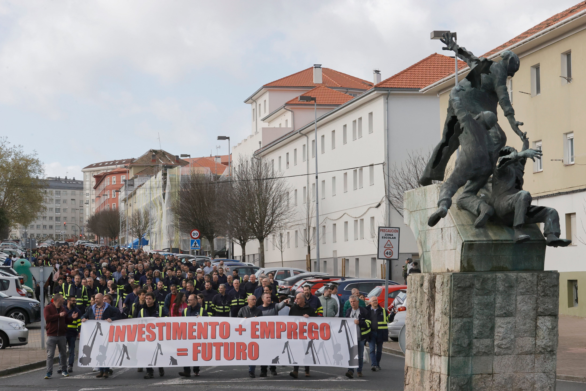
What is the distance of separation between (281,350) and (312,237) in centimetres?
3987

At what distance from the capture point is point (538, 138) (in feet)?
98.7

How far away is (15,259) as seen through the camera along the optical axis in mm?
43281

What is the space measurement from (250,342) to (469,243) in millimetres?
6572

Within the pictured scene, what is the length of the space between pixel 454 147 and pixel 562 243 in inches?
85.8

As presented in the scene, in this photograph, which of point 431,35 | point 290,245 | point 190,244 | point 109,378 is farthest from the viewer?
point 290,245

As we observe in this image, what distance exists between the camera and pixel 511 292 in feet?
29.5

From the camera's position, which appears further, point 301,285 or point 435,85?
point 435,85

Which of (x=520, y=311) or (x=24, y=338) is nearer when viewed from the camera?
(x=520, y=311)

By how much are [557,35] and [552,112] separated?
286cm

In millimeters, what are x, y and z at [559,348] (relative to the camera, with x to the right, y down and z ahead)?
(6185, 3555, 17984)

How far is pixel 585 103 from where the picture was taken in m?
27.3

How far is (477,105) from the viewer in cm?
995

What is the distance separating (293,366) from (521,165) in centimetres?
691

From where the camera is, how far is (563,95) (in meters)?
28.6

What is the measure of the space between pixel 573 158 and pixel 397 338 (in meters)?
11.3

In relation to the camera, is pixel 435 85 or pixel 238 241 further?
pixel 238 241

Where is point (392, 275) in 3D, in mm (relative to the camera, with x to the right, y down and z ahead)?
(5541, 4452, 42969)

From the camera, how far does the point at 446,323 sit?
8.92 m

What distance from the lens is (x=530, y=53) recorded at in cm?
3044

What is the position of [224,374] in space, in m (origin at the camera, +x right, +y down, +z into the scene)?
(-1.31, 3.42, 14.76)

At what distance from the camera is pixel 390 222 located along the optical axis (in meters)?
43.7

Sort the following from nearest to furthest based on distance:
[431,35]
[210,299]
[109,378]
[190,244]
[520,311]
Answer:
[520,311] < [109,378] < [210,299] < [431,35] < [190,244]
